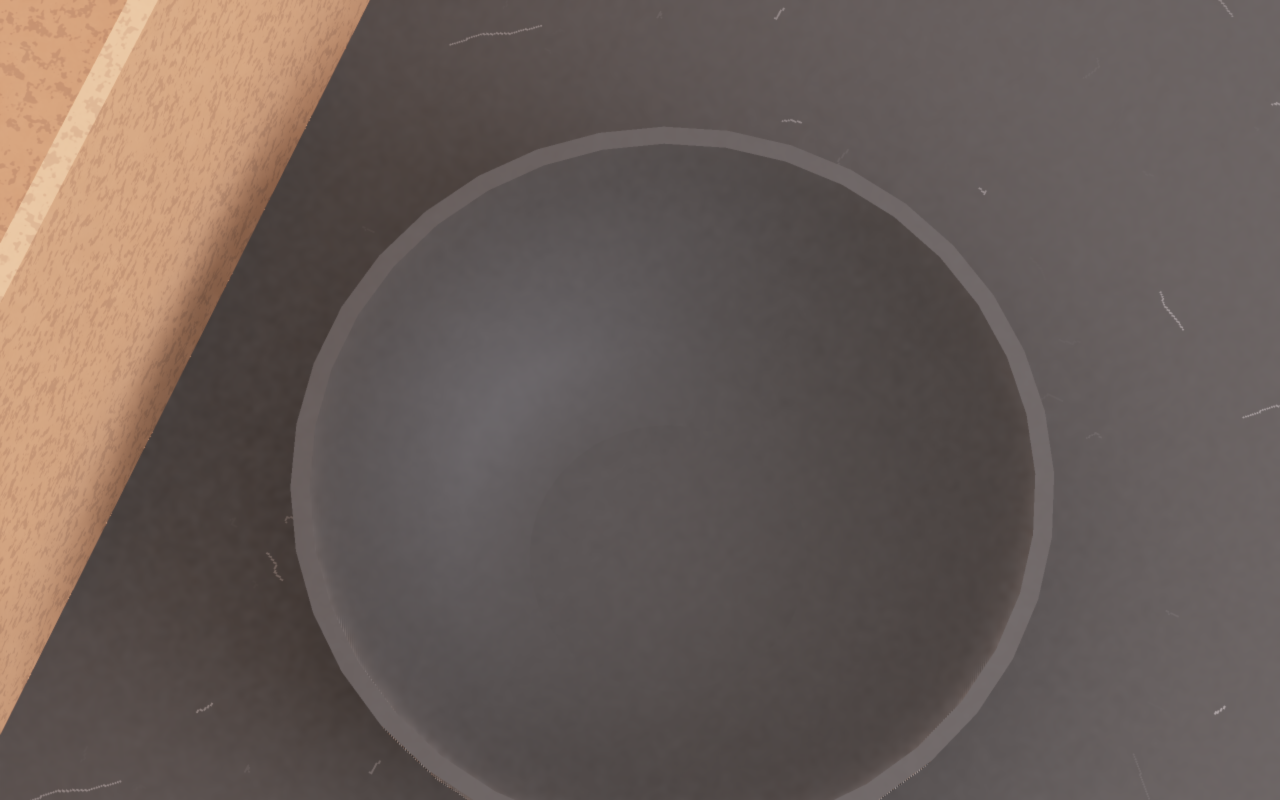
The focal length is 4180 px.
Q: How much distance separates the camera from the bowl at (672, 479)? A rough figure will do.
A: 707 millimetres.
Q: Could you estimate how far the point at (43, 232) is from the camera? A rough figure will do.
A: 600 millimetres.
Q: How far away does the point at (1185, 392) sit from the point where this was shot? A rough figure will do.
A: 717 millimetres.
